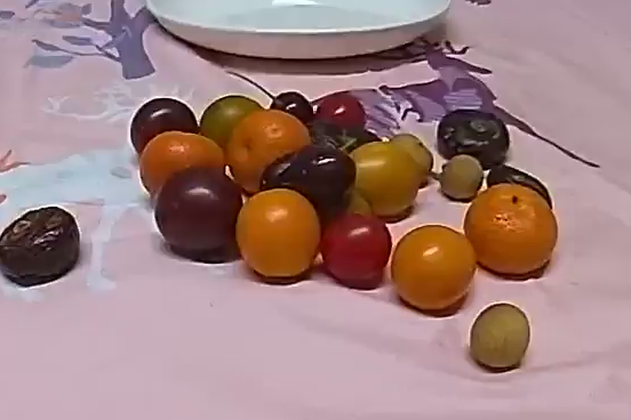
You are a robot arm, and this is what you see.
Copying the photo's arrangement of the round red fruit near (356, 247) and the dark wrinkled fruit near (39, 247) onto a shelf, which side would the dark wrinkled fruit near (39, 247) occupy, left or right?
left
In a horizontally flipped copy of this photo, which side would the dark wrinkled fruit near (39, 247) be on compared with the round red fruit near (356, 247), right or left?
right
